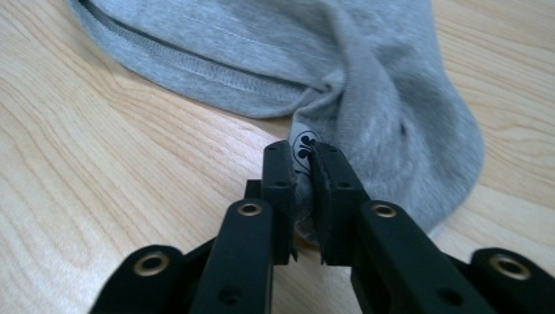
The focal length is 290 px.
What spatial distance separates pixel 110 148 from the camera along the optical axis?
0.120m

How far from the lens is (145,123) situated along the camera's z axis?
0.415ft

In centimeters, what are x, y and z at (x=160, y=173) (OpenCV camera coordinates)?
(-4.7, 0.7, 11.5)

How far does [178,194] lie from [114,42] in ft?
0.285

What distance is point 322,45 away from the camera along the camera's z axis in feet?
0.449

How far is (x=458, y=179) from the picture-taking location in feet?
0.320

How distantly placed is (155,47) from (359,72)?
0.311 feet

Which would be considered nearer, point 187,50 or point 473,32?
point 187,50

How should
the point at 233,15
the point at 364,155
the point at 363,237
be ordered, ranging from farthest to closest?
the point at 233,15
the point at 364,155
the point at 363,237

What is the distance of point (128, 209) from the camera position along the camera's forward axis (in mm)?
108

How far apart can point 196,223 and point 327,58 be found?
0.301 feet

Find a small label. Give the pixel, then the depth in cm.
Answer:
(304,145), 10.3 cm

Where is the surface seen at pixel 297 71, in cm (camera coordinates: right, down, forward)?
(0.9, -3.7, 12.3)

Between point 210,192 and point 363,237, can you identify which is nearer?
point 363,237

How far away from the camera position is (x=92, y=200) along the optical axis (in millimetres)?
109

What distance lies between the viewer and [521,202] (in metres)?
0.115

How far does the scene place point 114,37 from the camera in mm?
142

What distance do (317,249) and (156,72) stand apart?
0.331ft
